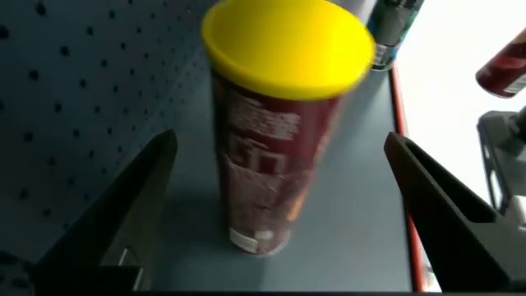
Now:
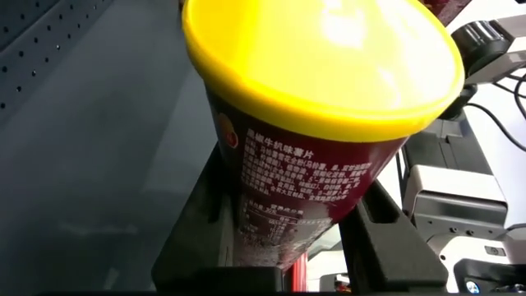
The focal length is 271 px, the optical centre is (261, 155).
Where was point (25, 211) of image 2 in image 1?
[195, 217]
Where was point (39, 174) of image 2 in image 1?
[200, 187]
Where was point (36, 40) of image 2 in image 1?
[189, 76]
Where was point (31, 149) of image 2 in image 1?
[191, 165]
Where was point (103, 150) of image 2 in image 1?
hidden
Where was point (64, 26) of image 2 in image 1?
[203, 62]
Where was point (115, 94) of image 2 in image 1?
hidden
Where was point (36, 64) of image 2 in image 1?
[187, 95]
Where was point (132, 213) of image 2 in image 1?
hidden
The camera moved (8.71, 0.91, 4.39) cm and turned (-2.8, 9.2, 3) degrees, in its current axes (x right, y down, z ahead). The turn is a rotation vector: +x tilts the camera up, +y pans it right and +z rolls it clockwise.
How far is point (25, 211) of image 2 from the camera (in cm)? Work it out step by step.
Same point in image 1: (195, 217)
Lens distortion: small
Without the rotation = (195, 217) rotated by (2.8, -9.2, -3) degrees = (151, 211)
Disparity in x = 151 - 25 = 126 px
Pixels from centre = 151 - 261 = -110 px
Depth = (focal length * move right - pixels from centre * move ahead) / disparity = (271 * 8.71 - (-110) * 4.39) / 126 = (2360.41 - (-482.9)) / 126 = 2843.31 / 126 = 22.6 cm
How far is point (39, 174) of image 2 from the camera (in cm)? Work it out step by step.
Same point in image 1: (200, 187)
Lens distortion: small
Without the rotation = (200, 187) rotated by (2.8, -9.2, -3) degrees = (154, 179)
Disparity in x = 154 - 39 = 115 px
Pixels from centre = 154 - 261 = -107 px
Depth = (focal length * move right - pixels from centre * move ahead) / disparity = (271 * 8.71 - (-107) * 4.39) / 115 = (2360.41 - (-469.73)) / 115 = 2830.14 / 115 = 24.6 cm
